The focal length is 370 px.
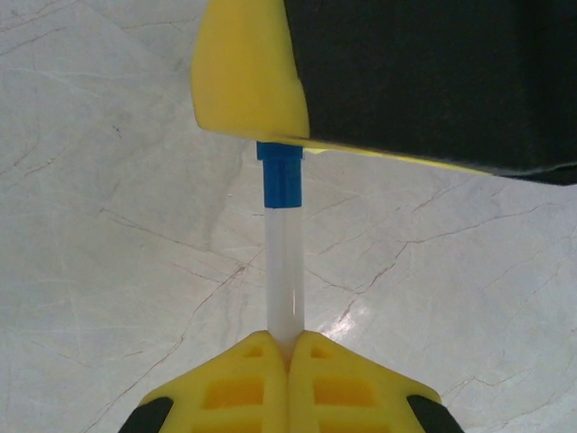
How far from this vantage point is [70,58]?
130 mm

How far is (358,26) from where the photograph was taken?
49 millimetres

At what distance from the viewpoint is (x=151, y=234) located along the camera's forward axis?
0.141 meters

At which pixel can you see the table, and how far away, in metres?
[102,224], 0.135 metres

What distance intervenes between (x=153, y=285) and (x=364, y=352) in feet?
0.332

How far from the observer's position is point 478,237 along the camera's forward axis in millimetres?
196

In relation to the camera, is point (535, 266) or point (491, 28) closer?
point (491, 28)

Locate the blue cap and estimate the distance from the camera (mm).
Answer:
[281,177], 83 mm

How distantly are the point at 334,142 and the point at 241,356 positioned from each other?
0.162 feet

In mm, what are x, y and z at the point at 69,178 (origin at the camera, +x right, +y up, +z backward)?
(-79, 14, -131)

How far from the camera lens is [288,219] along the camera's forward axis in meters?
0.085

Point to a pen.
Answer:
[284,272]

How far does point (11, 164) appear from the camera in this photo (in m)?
0.125

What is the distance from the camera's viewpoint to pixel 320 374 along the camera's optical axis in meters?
0.070

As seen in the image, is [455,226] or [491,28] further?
[455,226]

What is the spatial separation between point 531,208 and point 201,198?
18.3cm

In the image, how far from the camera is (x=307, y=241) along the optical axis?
163mm

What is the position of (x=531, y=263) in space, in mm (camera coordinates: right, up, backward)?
(138, -27, -210)

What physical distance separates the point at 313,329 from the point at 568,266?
167 mm

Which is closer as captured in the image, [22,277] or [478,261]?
[22,277]
